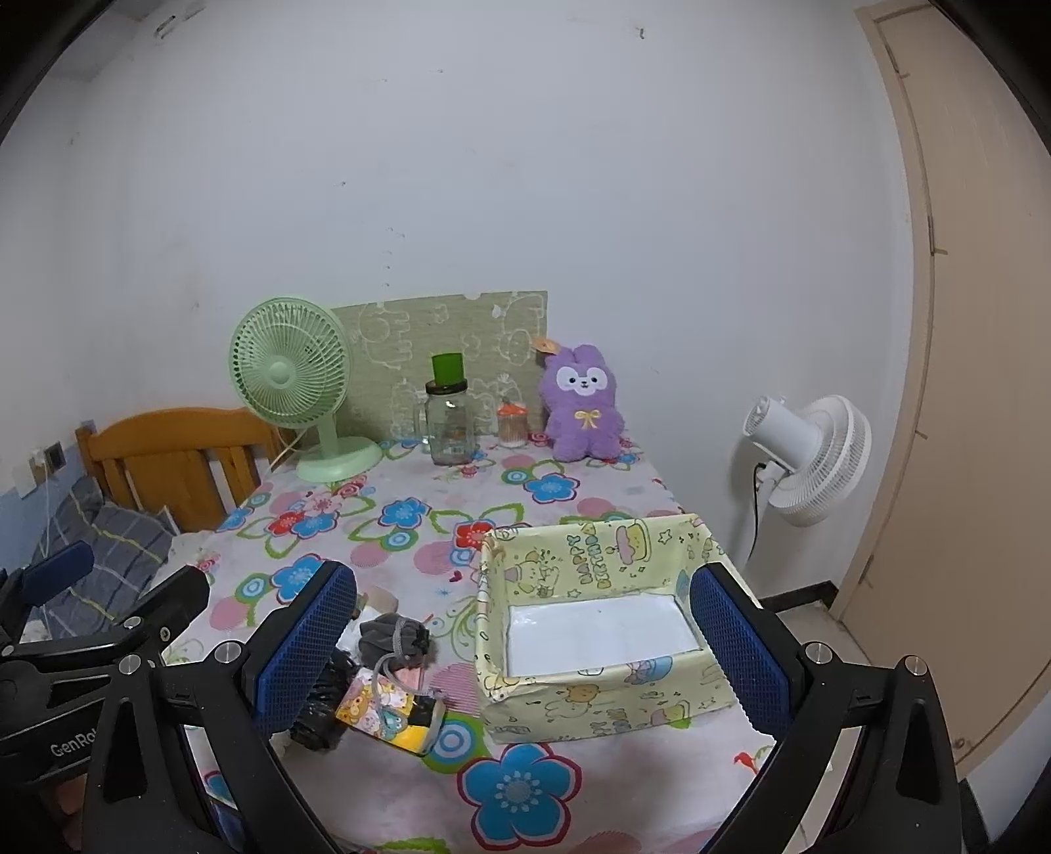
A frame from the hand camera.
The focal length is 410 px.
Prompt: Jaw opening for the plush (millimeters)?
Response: approximately 117 mm

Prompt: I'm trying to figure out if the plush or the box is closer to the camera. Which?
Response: the box

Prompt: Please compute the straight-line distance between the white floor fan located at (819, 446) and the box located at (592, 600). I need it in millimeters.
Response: approximately 596 mm

